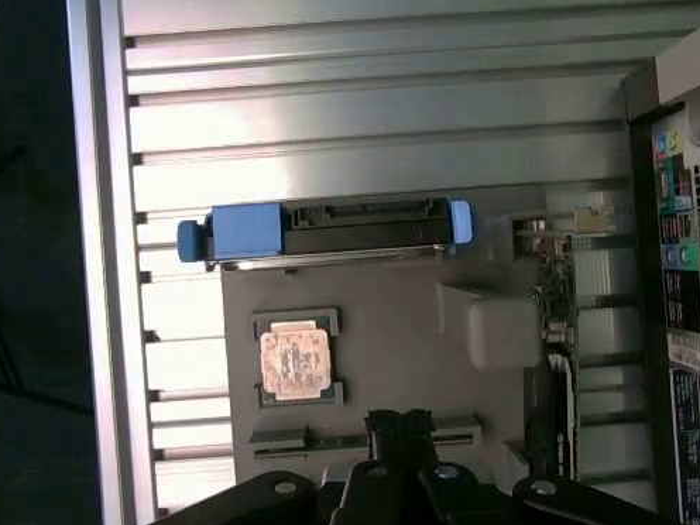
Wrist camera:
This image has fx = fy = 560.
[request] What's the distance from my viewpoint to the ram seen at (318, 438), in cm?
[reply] Maybe 36.7 cm.
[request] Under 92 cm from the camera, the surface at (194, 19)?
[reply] Yes.
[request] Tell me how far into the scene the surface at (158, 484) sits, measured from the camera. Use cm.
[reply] Approximately 37.9 cm.
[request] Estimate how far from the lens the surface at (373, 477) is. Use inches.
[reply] Somewhere near 4.1 in.
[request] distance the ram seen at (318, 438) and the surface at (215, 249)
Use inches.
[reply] I get 7.7 in.
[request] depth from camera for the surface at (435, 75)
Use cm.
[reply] 37.2 cm or so.
